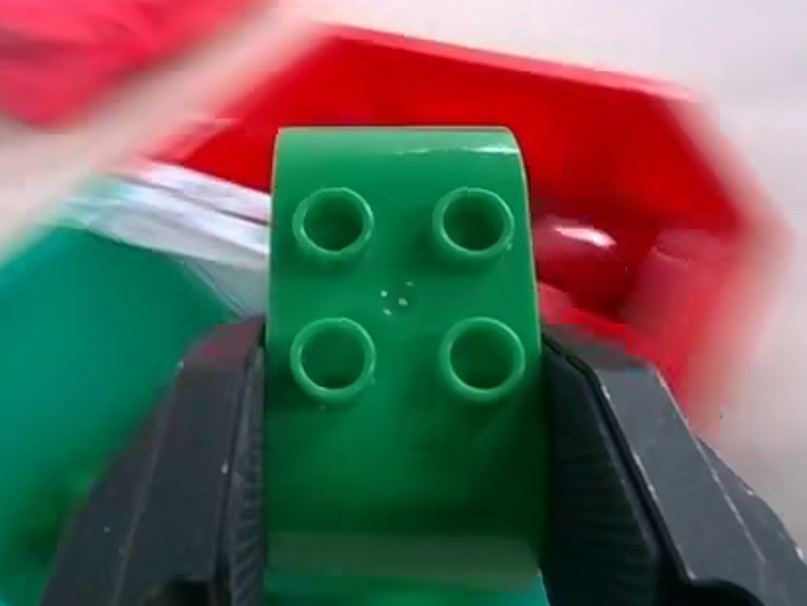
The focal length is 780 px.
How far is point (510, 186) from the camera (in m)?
0.09
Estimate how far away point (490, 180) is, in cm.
8.9
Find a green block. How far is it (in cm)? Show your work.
Location: (405, 415)
Edge pixels: (406, 129), (406, 575)
Apparent span = 575 - 129 = 446 px
Actual span ≈ 5.0 cm
Distance = focal length × actual span / apparent span = 780 × 5.0 / 446 = 8.7 cm
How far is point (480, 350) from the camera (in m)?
0.08
